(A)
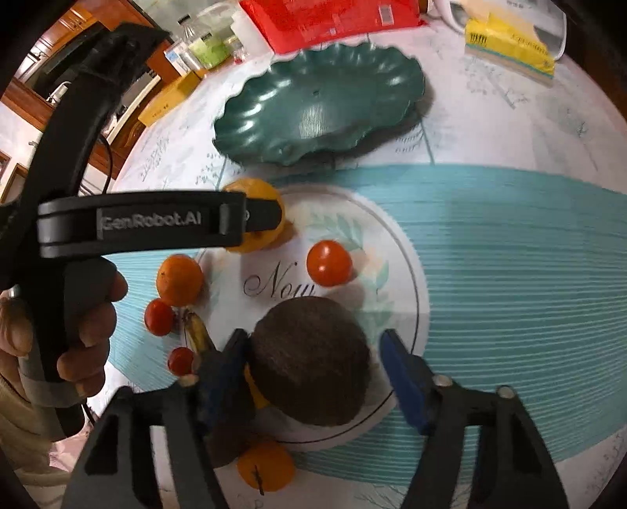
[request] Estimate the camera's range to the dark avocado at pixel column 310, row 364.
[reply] 4 inches from the camera.
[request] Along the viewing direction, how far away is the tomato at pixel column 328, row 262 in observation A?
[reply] Roughly 5 inches from the viewpoint.
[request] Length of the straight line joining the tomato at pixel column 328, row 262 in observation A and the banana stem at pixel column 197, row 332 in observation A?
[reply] It comes to 3 inches.
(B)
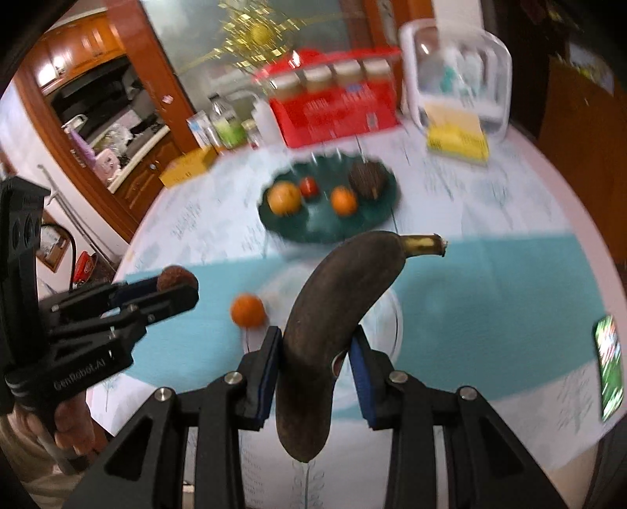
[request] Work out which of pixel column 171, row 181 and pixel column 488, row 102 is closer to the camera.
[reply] pixel column 488, row 102
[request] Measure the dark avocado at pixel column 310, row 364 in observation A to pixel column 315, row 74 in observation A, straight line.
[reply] Just about 13 inches.
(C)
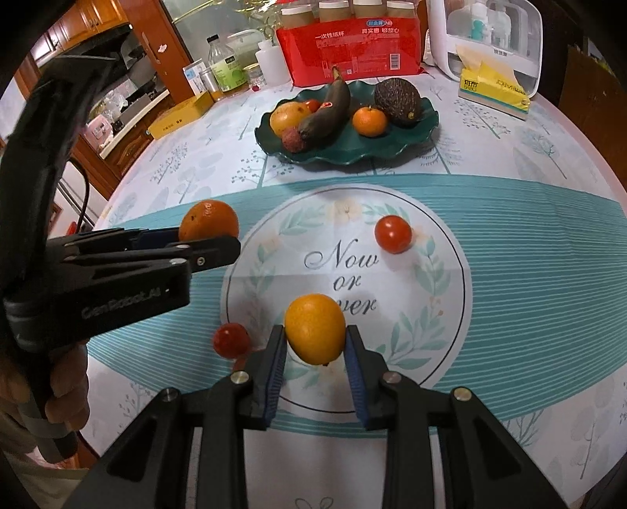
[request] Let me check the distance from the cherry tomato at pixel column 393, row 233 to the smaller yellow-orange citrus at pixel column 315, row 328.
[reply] Roughly 4 inches.
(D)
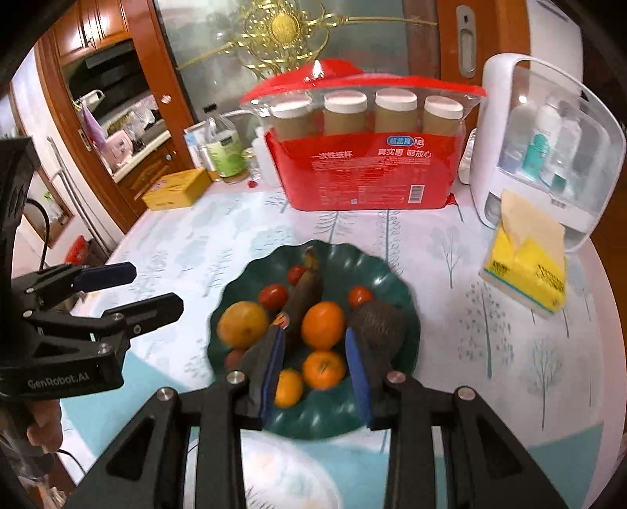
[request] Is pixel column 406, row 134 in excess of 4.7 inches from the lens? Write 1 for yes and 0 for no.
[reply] 1
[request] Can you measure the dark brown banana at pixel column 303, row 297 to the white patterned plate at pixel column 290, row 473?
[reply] Estimated: 8 inches.
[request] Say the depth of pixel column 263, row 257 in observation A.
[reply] The depth is 7 inches.
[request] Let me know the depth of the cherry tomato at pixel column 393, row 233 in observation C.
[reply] About 7 inches.
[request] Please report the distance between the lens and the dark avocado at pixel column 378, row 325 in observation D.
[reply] Maybe 8 inches.
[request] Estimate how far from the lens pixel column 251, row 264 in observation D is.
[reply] The camera is 12 inches from pixel column 251, row 264 in observation D.
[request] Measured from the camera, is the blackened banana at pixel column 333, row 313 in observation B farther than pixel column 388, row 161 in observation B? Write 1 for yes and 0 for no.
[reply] 0
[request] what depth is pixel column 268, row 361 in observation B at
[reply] Around 4 inches.
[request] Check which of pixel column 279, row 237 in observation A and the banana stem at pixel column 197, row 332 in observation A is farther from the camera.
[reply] Pixel column 279, row 237 in observation A is further away.
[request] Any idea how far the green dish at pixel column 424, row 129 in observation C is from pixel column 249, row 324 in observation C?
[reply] Around 11 inches, point to point.
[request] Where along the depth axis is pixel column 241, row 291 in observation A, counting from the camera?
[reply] Estimated at 7 inches.
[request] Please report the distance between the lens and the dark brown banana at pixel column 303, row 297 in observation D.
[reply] Maybe 10 inches.
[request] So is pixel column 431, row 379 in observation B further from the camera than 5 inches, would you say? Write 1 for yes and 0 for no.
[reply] 1
